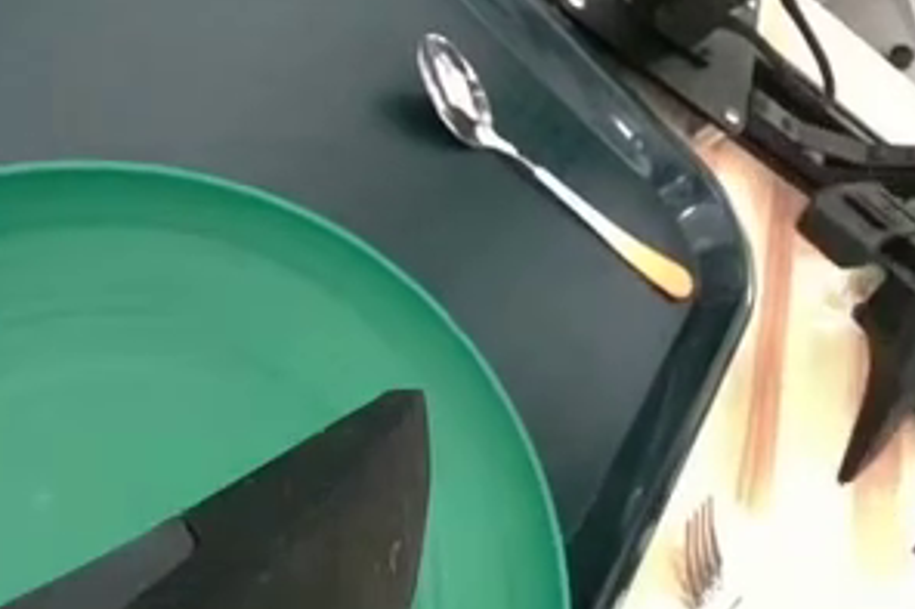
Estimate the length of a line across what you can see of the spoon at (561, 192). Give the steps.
True span ≈ 16.6 cm
Endpoints: (417, 54), (672, 298)
Span in pixels = √((672 - 417)² + (298 - 54)²) = 353 px
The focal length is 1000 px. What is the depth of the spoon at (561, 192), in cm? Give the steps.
Depth = focal length × true span / span in pixels = 1000 × 16.6 / 353 = 47.0 cm
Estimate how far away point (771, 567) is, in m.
0.453
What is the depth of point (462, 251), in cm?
42.3
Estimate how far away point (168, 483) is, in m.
0.302
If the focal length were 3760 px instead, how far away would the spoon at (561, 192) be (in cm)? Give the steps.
Depth = focal length × true span / span in pixels = 3760 × 16.6 / 353 = 176.8 cm
